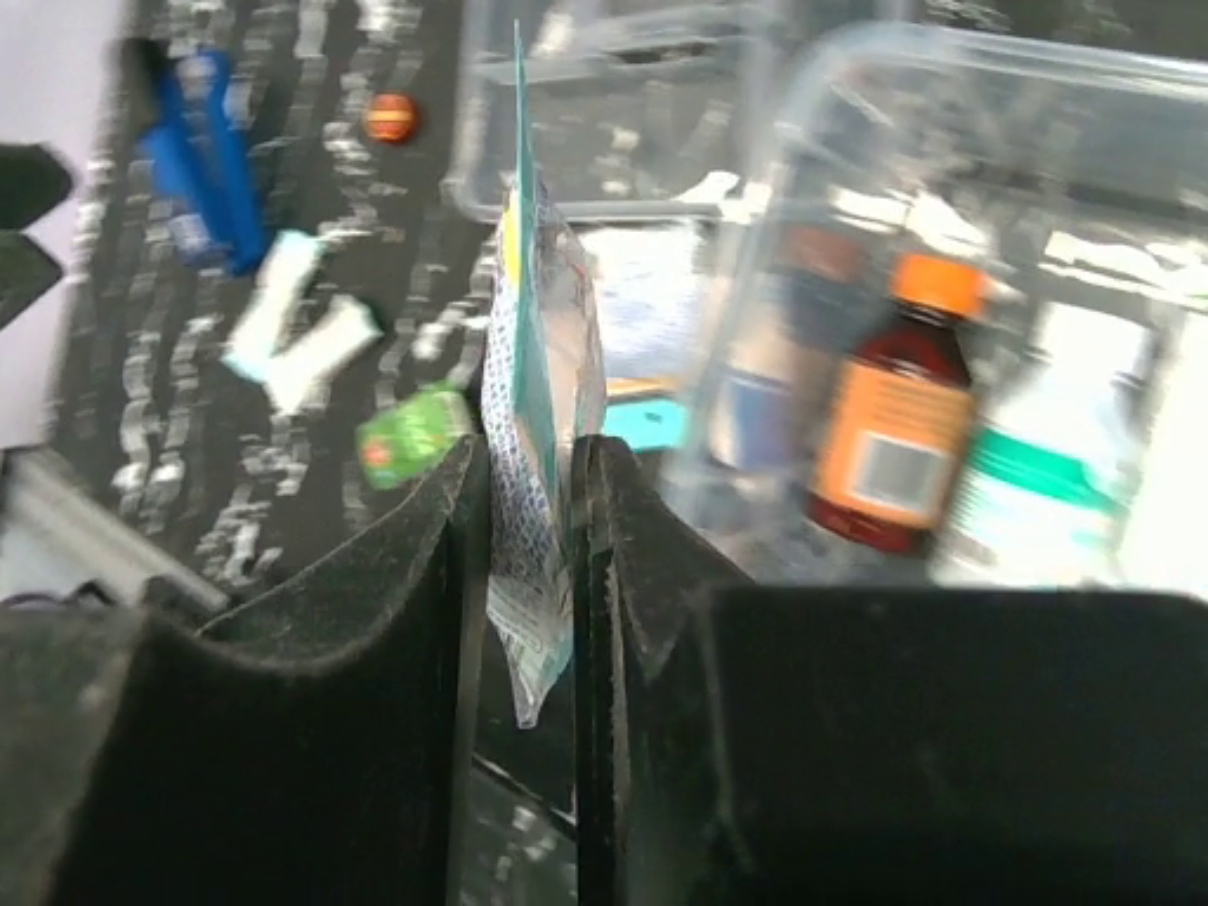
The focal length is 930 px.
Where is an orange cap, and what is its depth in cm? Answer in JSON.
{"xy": [949, 286], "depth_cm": 30.6}
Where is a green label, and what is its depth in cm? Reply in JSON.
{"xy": [1053, 475], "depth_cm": 27.8}
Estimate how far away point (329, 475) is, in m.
0.515
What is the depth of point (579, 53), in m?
0.434
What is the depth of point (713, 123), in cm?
39.5
